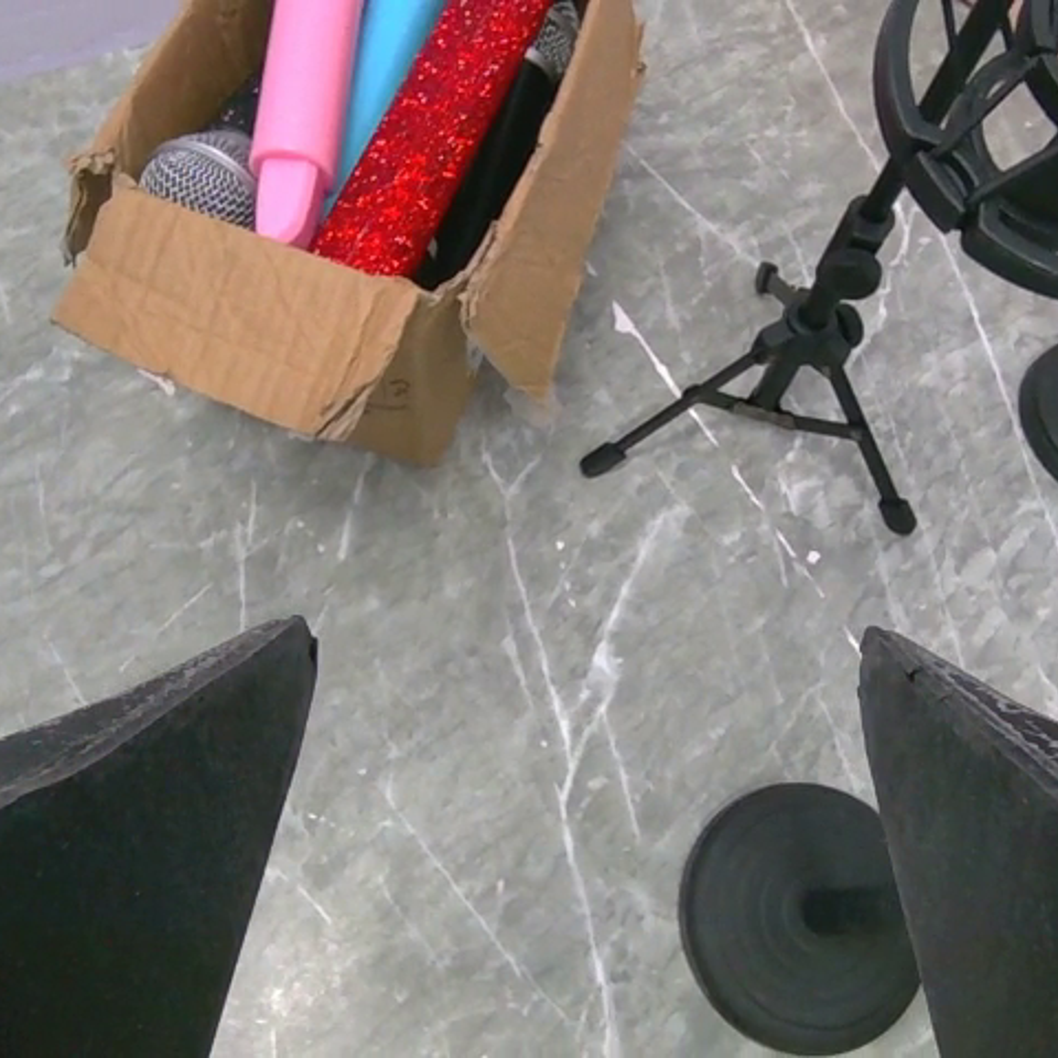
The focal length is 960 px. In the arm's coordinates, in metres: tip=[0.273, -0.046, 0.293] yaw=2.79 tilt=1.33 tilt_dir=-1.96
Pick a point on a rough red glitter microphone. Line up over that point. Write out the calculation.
Rough red glitter microphone: pixel (419, 155)
Spot straight below the gripper: (513, 856)
Offset right in the picture ≈ -0.057 m
Offset up in the picture ≈ 0.249 m
Picture right, in the arm's axes = (cos(yaw), sin(yaw)) = (cos(2.79), sin(2.79)) = (-0.939, 0.344)
Picture up, in the arm's axes = (-sin(yaw), cos(yaw)) = (-0.344, -0.939)
Move = offset right * picture right + offset up * picture up = -0.057 * (-0.939, 0.344) + 0.249 * (-0.344, -0.939) = (-0.032, -0.253) m
Target = tip + move = (0.273, -0.046) + (-0.032, -0.253) = (0.241, -0.299) m
Distance to move = sqrt((-0.032)^2 + (-0.253)^2) = 0.255 m
Lined up before moving (within 0.02 m)? 0.255 >= 0.02, so no
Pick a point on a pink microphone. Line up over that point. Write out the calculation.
Pink microphone: pixel (303, 71)
Spot straight below the gripper: (513, 856)
Offset right in the picture ≈ -0.104 m
Offset up in the picture ≈ 0.271 m
Picture right, in the arm's axes = (cos(yaw), sin(yaw)) = (cos(2.79), sin(2.79)) = (-0.939, 0.344)
Picture up, in the arm's axes = (-sin(yaw), cos(yaw)) = (-0.344, -0.939)
Move = offset right * picture right + offset up * picture up = -0.104 * (-0.939, 0.344) + 0.271 * (-0.344, -0.939) = (0.004, -0.290) m
Target = tip + move = (0.273, -0.046) + (0.004, -0.290) = (0.277, -0.336) m
Distance to move = sqrt(0.004^2 + (-0.290)^2) = 0.290 m
Lined up before moving (within 0.02 m)? 0.290 >= 0.02, so no
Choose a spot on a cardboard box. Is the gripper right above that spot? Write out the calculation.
Cardboard box: pixel (316, 342)
Spot straight below the gripper: (513, 856)
Offset right in the picture ≈ -0.085 m
Offset up in the picture ≈ 0.159 m
Picture right, in the arm's axes = (cos(yaw), sin(yaw)) = (cos(2.79), sin(2.79)) = (-0.939, 0.344)
Picture up, in the arm's axes = (-sin(yaw), cos(yaw)) = (-0.344, -0.939)
Move = offset right * picture right + offset up * picture up = -0.085 * (-0.939, 0.344) + 0.159 * (-0.344, -0.939) = (0.025, -0.179) m
Target = tip + move = (0.273, -0.046) + (0.025, -0.179) = (0.298, -0.225) m
Distance to move = sqrt(0.025^2 + (-0.179)^2) = 0.181 m
Lined up (within 0.02 m)? 0.181 >= 0.02, so no
